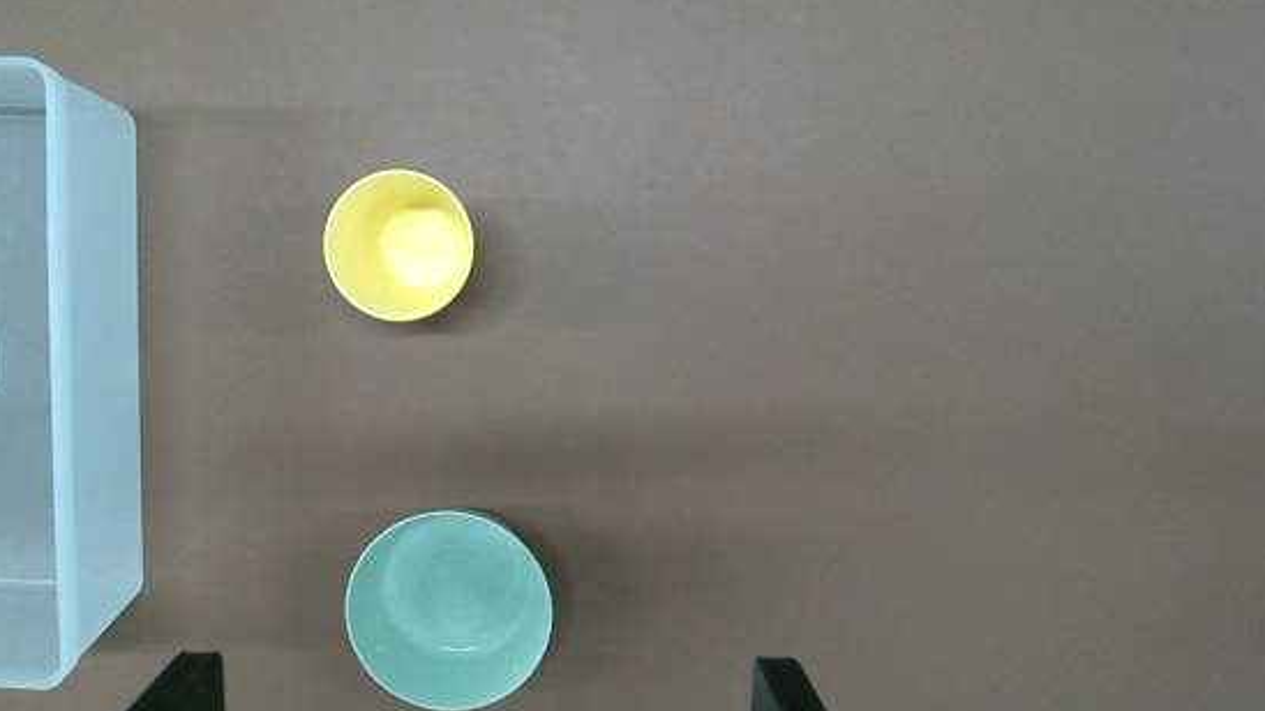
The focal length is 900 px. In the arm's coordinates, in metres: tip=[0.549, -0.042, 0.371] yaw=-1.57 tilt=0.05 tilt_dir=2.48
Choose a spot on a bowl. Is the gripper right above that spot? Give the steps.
Bowl: at (446, 612)
Spot straight below the gripper: (552, 356)
Offset right in the image ~ -0.069 m
Offset up in the image ~ -0.162 m
Image right, in the arm's axes = (cos(yaw), sin(yaw)) = (cos(-1.57), sin(-1.57)) = (0.001, -1.000)
Image up, in the arm's axes = (-sin(yaw), cos(yaw)) = (1.000, 0.001)
Move = offset right * image right + offset up * image up = -0.069 * (0.001, -1.000) + (-0.162) * (1.000, 0.001) = (-0.162, 0.069) m
Goal = tip + move = (0.549, -0.042) + (-0.162, 0.069) = (0.387, 0.027) m
Distance to move = sqrt((-0.162)**2 + 0.069**2) = 0.176 m
Lined up (within 0.02 m)? 0.176 >= 0.02, so no
